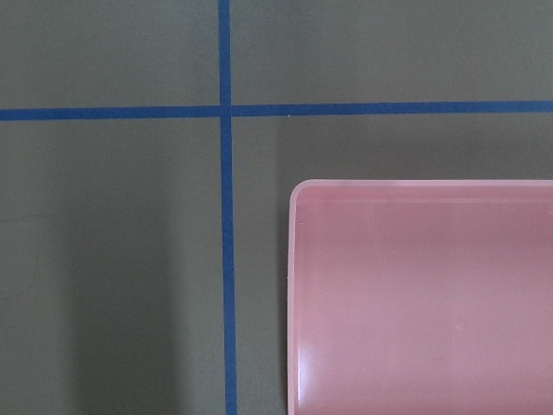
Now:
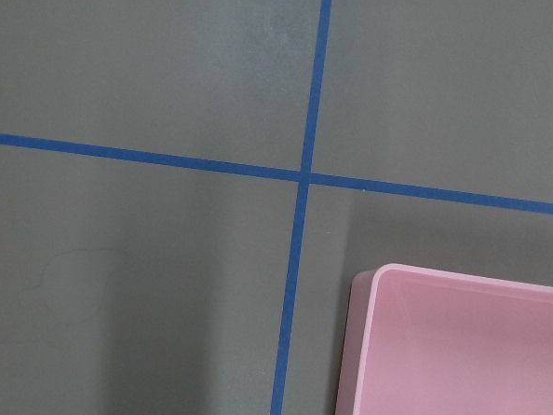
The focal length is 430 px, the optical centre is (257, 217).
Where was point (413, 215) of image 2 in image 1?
[343, 135]
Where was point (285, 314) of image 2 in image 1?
[225, 255]
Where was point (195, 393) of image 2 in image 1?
[146, 345]
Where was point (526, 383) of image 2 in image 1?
[474, 286]
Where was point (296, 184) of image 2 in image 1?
[218, 119]
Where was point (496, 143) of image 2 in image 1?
[420, 46]
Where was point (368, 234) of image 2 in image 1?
[299, 161]
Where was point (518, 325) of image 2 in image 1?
[460, 230]
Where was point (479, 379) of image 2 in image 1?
[427, 289]
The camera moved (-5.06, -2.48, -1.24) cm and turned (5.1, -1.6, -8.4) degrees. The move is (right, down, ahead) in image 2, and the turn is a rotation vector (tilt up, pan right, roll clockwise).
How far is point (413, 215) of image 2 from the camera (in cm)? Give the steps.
Match in image 1: (343, 135)
Lens distortion: small
Without the rotation = (343, 135) rotated by (-5.1, 1.6, 8.4) degrees = (363, 188)
Parallax in x = 363 − 413 = -50 px
Pixels from centre = 363 − 257 = 106 px
Depth = (focal length × move right − pixels from centre × move ahead) ÷ parallax = (430 × (-5.06) − 106 × (-1.24)) ÷ (-50) = (-2175.8 − (-131.44)) ÷ (-50) = -2044.36 ÷ (-50) = 40.9 cm
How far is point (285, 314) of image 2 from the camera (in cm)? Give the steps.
Match in image 1: (225, 255)
Lens distortion: small
Without the rotation = (225, 255) rotated by (-5.1, 1.6, 8.4) degrees = (229, 289)
Parallax in x = 229 − 285 = -56 px
Pixels from centre = 229 − 257 = -28 px
Depth = (focal length × move right − pixels from centre × move ahead) ÷ parallax = (430 × (-5.06) − (-28) × (-1.24)) ÷ (-56) = (-2175.8 − 34.72) ÷ (-56) = -2210.52 ÷ (-56) = 39.5 cm
